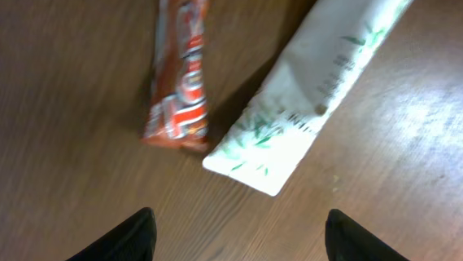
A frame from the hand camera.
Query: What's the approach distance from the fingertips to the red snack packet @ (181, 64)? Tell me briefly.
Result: Still 4.8 inches.
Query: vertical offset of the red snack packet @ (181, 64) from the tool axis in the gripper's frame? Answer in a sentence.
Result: Move the gripper 1.2 inches up.
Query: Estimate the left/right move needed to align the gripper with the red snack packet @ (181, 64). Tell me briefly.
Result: Maybe 1.7 inches to the left.
